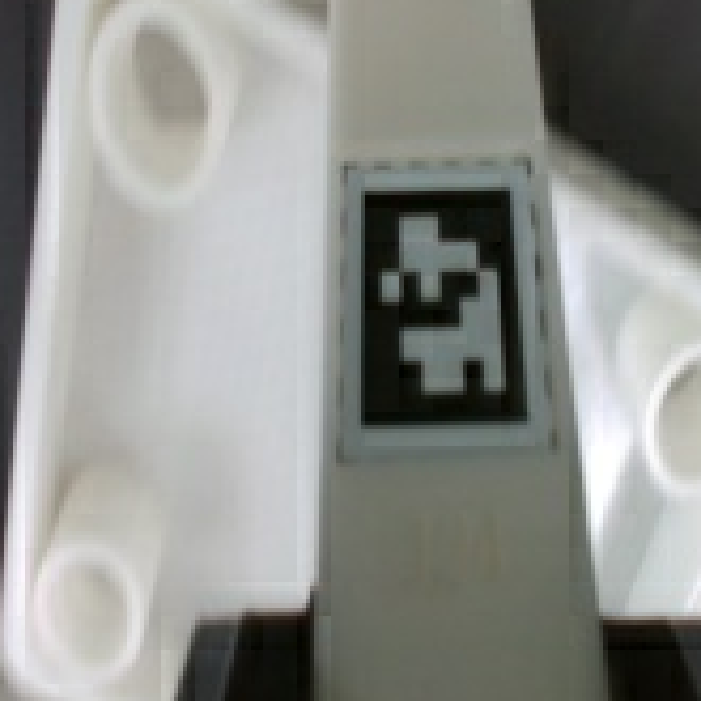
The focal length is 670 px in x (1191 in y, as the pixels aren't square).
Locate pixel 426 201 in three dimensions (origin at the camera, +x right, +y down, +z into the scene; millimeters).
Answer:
(10, -11, 87)

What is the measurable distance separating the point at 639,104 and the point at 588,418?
6.5cm

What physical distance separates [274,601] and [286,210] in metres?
0.087

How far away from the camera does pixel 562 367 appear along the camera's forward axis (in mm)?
80

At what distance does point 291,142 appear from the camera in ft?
0.676

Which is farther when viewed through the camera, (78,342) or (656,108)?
(78,342)

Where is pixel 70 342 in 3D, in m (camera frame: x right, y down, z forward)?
(-0.088, -0.002, 0.220)

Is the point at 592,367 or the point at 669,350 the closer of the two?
the point at 669,350

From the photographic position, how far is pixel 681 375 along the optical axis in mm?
226

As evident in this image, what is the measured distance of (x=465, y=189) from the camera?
87 millimetres

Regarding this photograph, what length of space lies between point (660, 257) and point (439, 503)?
5.90 inches

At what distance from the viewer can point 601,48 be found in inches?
7.77

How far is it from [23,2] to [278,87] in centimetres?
7.2

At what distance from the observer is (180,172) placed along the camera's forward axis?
0.191 meters

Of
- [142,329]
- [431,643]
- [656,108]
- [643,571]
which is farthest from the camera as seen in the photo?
[643,571]

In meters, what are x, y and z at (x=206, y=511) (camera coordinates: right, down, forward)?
(-0.050, 0.032, 0.242)

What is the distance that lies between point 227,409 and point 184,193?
0.055m

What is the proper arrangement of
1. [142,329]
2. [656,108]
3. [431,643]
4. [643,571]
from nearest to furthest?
[431,643] < [656,108] < [142,329] < [643,571]

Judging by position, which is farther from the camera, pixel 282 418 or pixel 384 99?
pixel 282 418

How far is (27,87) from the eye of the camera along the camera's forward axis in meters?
0.204

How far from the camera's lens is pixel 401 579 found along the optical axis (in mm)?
76

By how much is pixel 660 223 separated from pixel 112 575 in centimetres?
19.1

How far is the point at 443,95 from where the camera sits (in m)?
0.093
